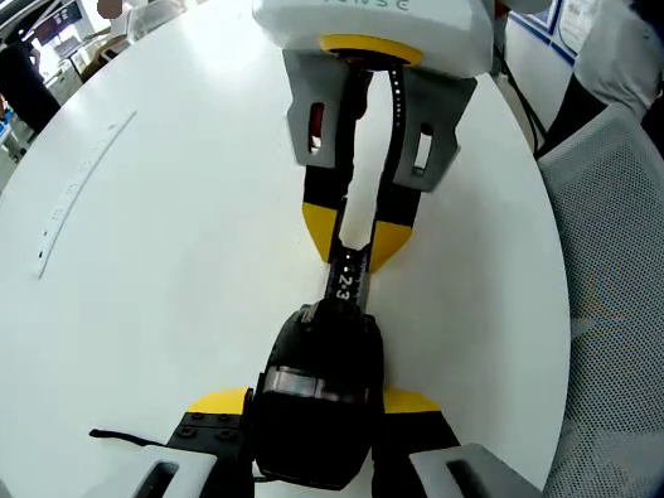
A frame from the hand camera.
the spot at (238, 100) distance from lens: 12 in
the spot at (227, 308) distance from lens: 7 in
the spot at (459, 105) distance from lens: 4 in
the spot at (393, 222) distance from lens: 6 in
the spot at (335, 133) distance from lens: 5 in
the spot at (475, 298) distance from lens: 7 in
